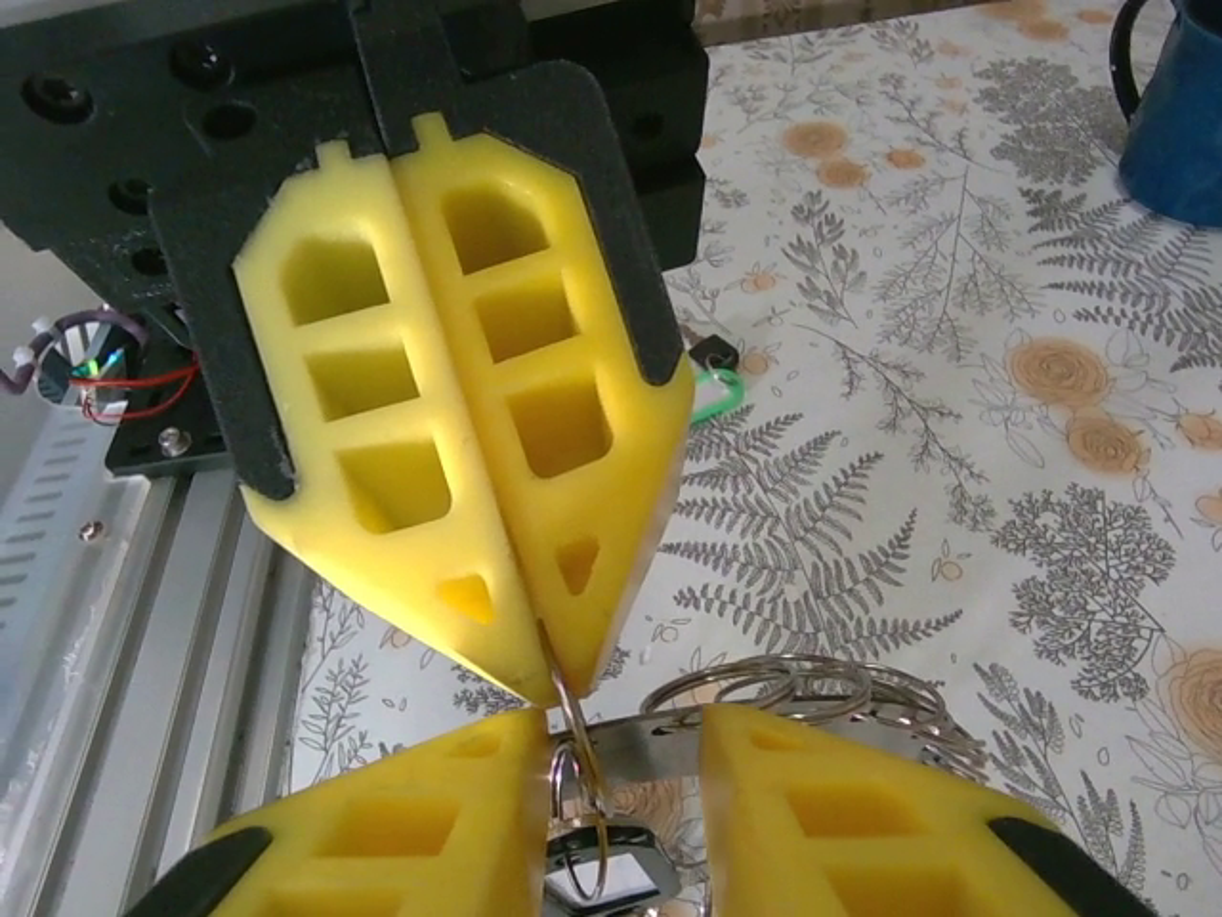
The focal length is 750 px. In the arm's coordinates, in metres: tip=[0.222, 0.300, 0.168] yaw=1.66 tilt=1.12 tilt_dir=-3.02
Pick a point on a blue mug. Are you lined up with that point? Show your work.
Blue mug: at (1173, 151)
Going straight down, the gripper lands at: (626, 742)
Gap right in the image ≈ 0.259 m
Gap up in the image ≈ 0.300 m
Image right, in the arm's axes = (cos(yaw), sin(yaw)) = (cos(1.66), sin(1.66)) = (-0.089, 0.996)
Image up, in the arm's axes = (-sin(yaw), cos(yaw)) = (-0.996, -0.089)
Move = gap right * image right + gap up * image up = 0.259 * (-0.089, 0.996) + 0.300 * (-0.996, -0.089) = (-0.322, 0.231) m
New position = tip + move = (0.222, 0.300) + (-0.322, 0.231) = (-0.100, 0.531) m
Distance to move = sqrt((-0.322)^2 + 0.231^2) = 0.396 m
Lined up (within 0.02 m)? 0.396 >= 0.02, so no
